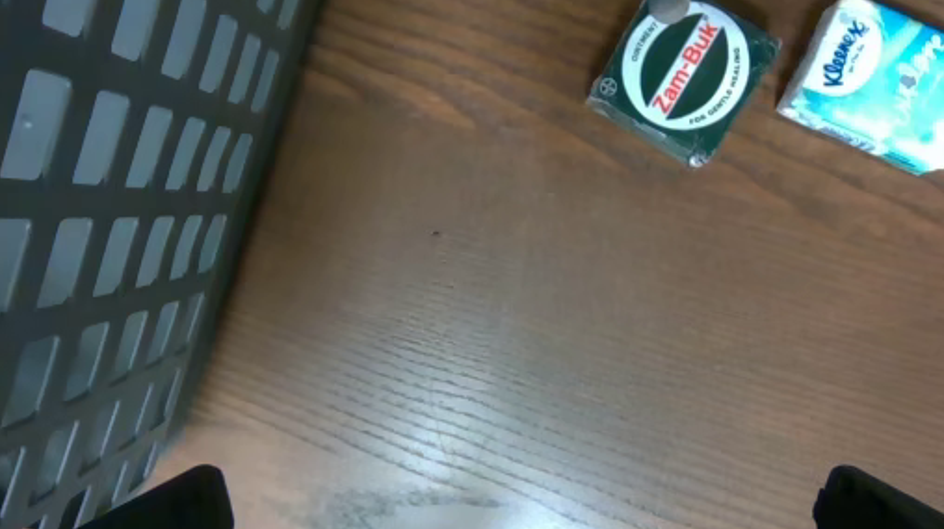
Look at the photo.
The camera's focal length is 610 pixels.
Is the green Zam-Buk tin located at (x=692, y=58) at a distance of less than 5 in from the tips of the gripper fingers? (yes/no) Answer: no
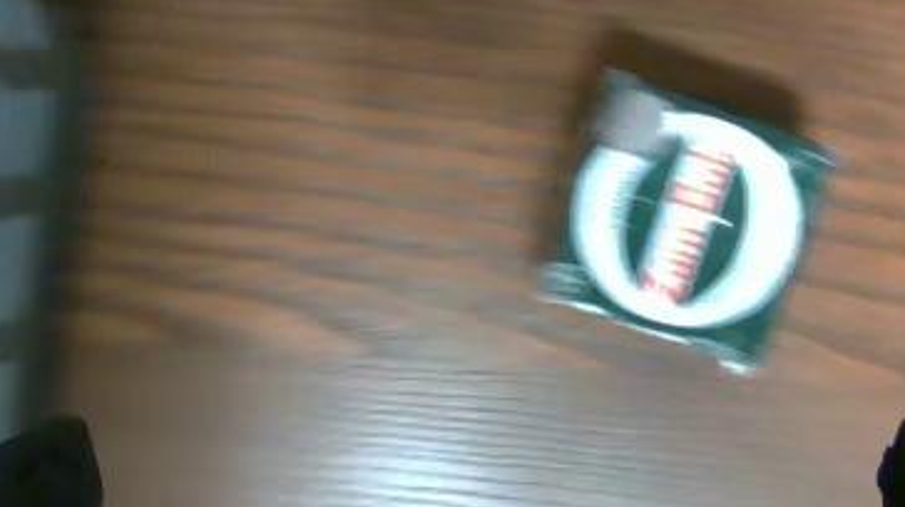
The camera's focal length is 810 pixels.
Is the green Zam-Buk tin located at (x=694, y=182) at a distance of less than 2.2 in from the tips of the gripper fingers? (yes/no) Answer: no
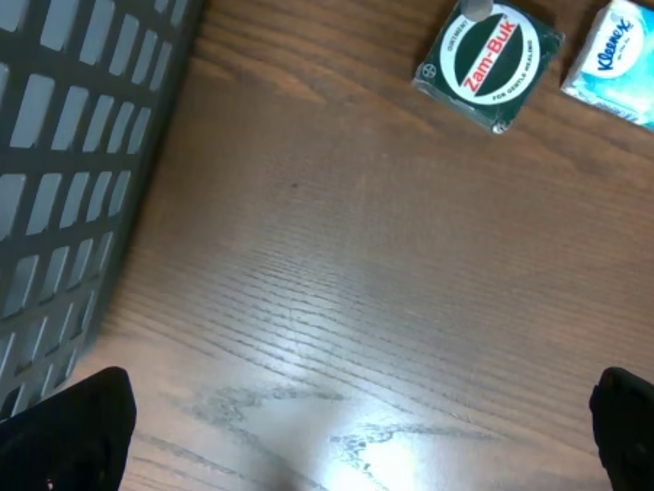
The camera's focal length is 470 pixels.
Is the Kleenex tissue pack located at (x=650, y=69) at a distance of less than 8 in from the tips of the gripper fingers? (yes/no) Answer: no
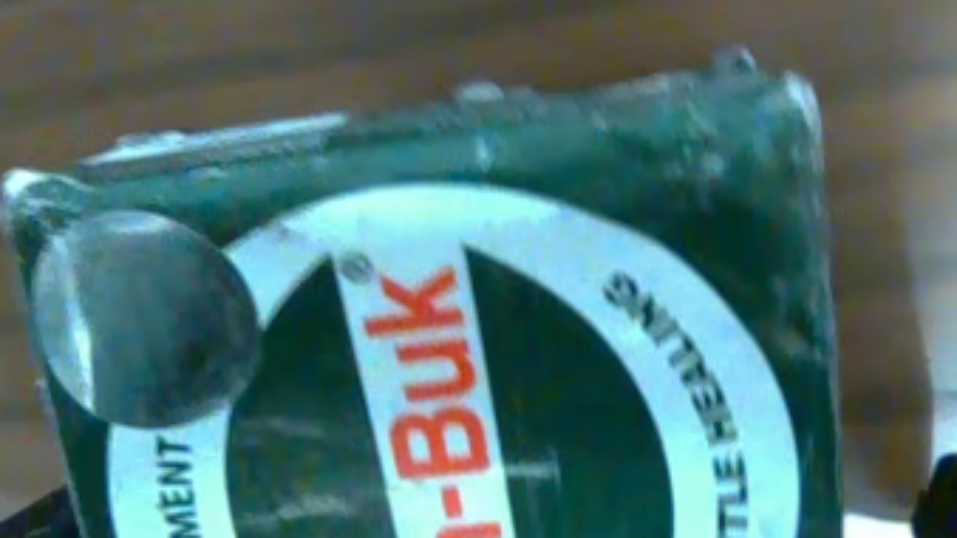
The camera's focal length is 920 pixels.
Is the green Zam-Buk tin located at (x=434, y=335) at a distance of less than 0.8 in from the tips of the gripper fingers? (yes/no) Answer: no
